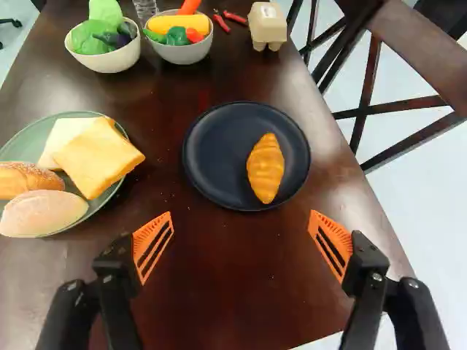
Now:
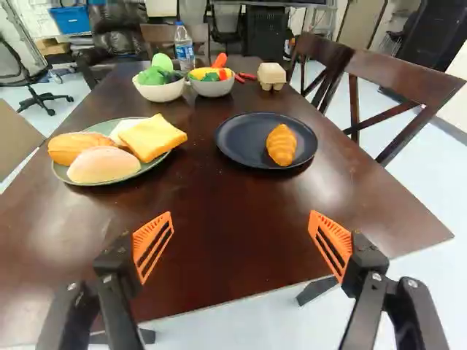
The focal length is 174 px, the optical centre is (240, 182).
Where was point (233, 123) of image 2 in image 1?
[208, 125]
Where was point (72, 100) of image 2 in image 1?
[20, 24]
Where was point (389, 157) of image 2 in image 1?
[390, 158]
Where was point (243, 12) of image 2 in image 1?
out of view
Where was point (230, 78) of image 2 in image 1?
[206, 37]
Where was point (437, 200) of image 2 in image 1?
[425, 171]
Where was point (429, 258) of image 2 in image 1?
[399, 230]
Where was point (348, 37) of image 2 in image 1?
out of view
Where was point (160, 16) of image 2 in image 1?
out of view
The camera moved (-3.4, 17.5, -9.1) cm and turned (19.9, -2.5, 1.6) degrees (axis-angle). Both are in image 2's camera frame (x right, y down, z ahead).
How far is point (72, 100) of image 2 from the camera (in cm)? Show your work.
Match in image 1: (20, 24)
Lens distortion: too large to triangulate
Depth ≈ 228.4 cm
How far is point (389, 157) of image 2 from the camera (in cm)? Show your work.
Match in image 1: (390, 158)
Lens distortion: small
Without the rotation = (390, 158) rotated by (-19.9, 2.5, -1.6) degrees = (405, 215)
Parallax in y = 215 - 157 = 58 px
Pixels from centre = 215 - 182 = 33 px
Depth = (focal length × move down - pixels from centre × move ahead) / parallax = (174 × 17.5 - 33 × (-9.1)) / 58 = (3045 - (-300.3)) / 58 = 3345.3 / 58 = 57.7 cm
